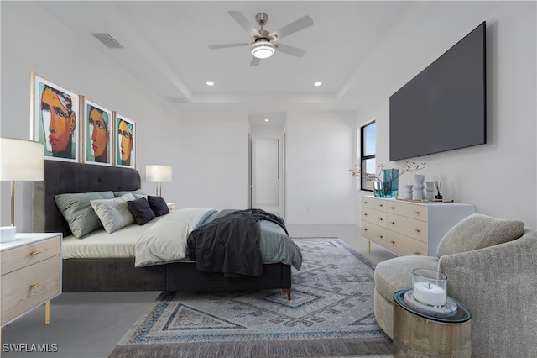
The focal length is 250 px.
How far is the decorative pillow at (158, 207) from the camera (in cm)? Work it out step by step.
Edges: (150, 195), (160, 216)
True size ≈ 31.3 cm
Apparent size = √((160 − 150)² + (216 − 195)²) = 23 px
Distance = focal length × true size / apparent size = 250 × 31.3 / 23 = 340.2 cm
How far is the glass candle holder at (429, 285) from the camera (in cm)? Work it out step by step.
Edges: (429, 269), (429, 305)
True size ≈ 18.8 cm
Apparent size = 305 − 269 = 36 px
Distance = focal length × true size / apparent size = 250 × 18.8 / 36 = 130.6 cm
